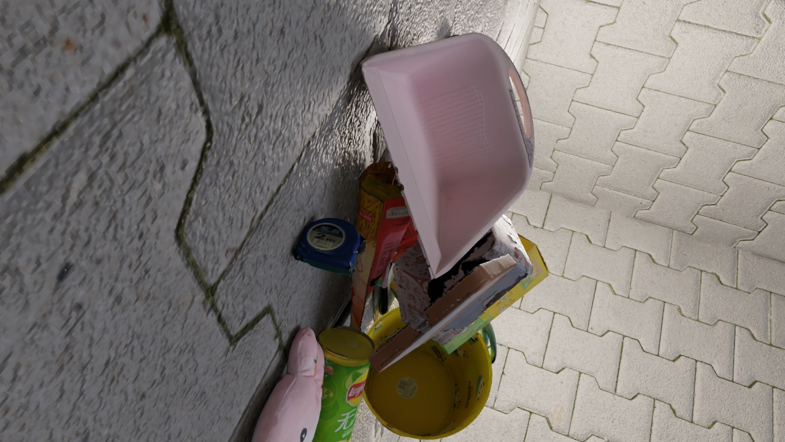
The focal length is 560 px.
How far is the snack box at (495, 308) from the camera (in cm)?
91.0
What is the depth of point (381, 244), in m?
0.660
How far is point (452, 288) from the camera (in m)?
0.653
